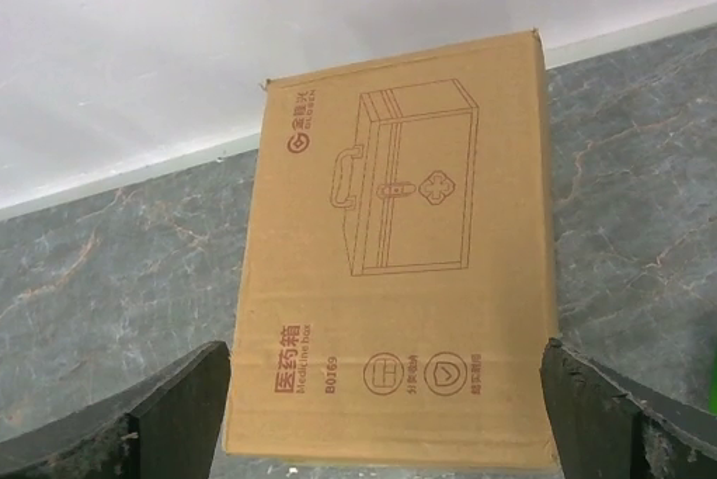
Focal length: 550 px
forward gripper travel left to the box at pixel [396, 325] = 0.091 meters.
